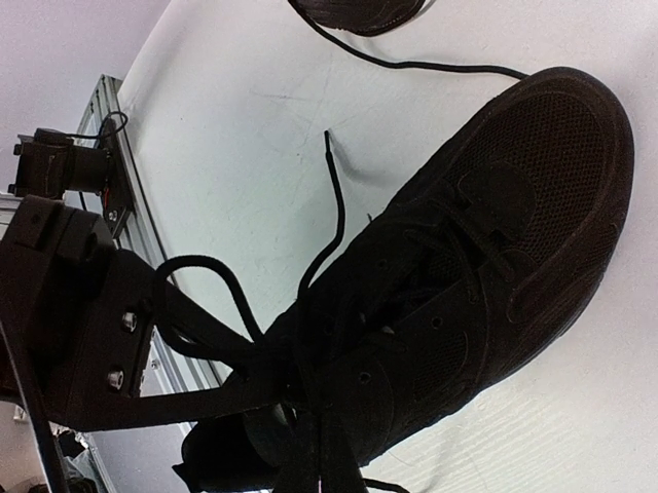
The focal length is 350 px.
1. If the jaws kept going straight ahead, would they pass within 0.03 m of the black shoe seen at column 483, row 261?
no
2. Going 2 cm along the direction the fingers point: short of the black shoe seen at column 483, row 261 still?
yes
